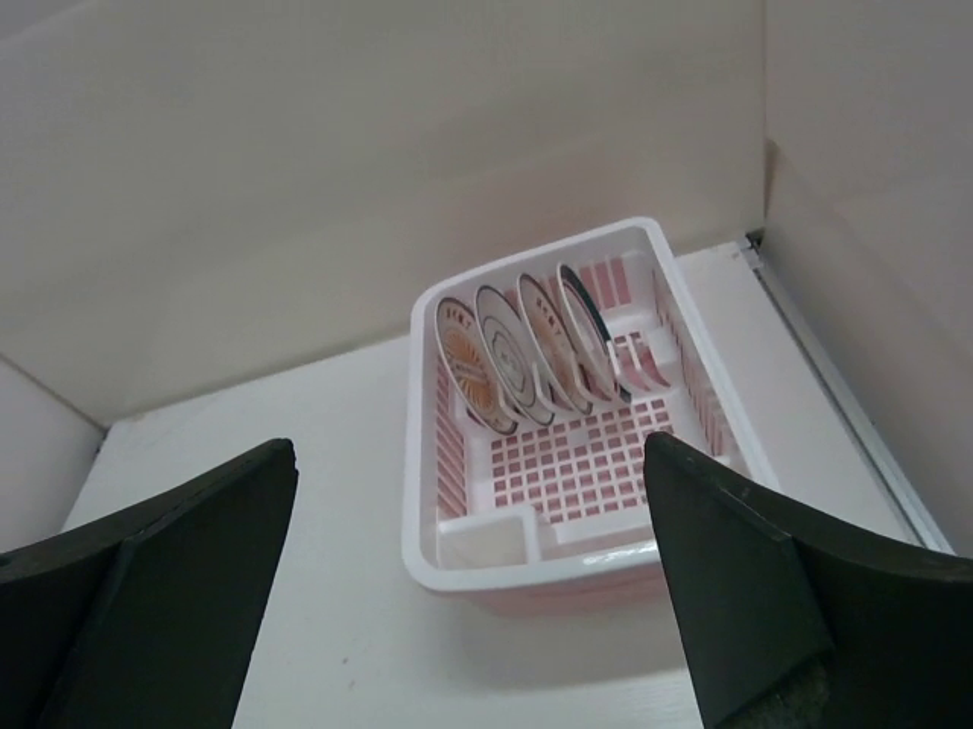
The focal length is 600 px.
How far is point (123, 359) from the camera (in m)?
0.979
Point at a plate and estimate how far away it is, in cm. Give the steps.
Location: (458, 333)
Endpoints: (444, 300), (494, 430)
Size in pixels = sqrt((494 - 444)^2 + (430 - 300)^2) = 139 px
Real size: about 16.9 cm
Depth = focal length * real size / size in pixels = 600 * 16.9 / 139 = 72.9 cm
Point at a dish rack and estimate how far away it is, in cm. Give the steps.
Location: (528, 520)
Endpoints: (405, 492), (723, 369)
Size in pixels = sqrt((723 - 405)^2 + (492 - 369)^2) = 341 px
Real size: about 31.4 cm
Depth = focal length * real size / size in pixels = 600 * 31.4 / 341 = 55.2 cm
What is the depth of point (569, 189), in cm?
80.9
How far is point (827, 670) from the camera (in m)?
0.068
